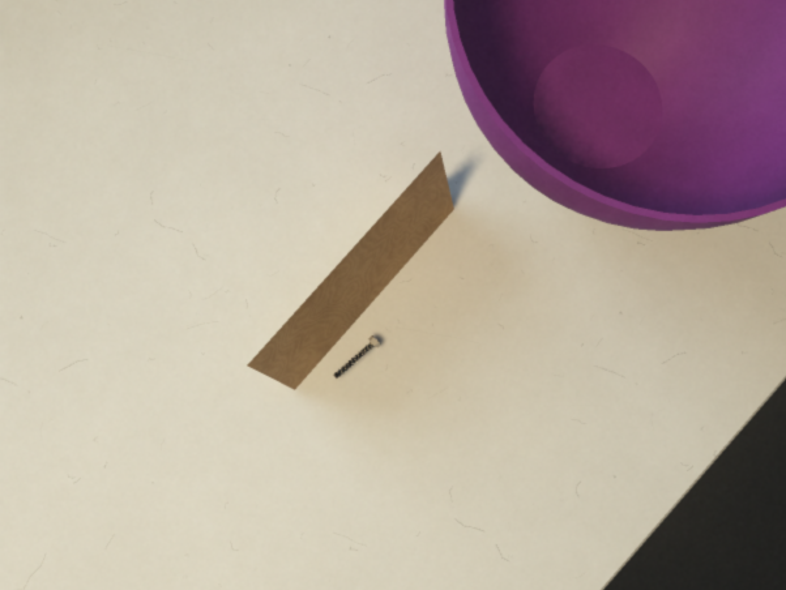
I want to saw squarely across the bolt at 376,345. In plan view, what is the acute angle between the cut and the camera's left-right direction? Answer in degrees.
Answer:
47
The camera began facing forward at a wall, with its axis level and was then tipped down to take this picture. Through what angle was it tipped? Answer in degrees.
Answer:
81
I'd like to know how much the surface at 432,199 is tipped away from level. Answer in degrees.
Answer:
74
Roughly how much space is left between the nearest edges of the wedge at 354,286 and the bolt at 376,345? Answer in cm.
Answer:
1.0
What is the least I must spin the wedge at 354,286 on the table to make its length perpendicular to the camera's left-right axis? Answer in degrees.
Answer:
39
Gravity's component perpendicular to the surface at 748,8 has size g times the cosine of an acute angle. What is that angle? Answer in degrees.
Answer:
55
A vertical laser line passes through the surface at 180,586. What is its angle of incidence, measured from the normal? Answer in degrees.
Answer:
0
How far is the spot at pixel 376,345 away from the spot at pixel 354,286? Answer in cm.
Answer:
3.9
